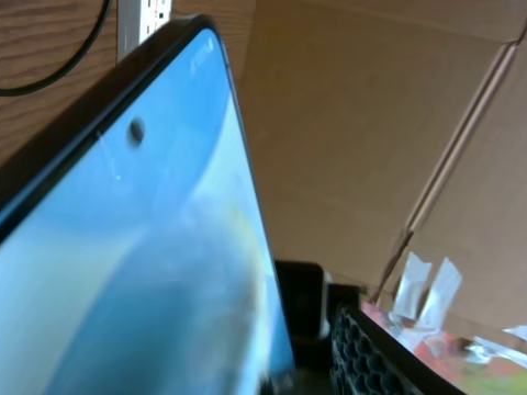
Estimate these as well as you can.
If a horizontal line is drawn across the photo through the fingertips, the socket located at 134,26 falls above it.
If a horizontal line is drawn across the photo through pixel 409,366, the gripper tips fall above it.
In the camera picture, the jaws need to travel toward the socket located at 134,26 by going up.
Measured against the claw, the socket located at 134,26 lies left.
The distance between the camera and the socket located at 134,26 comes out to 32 centimeters.
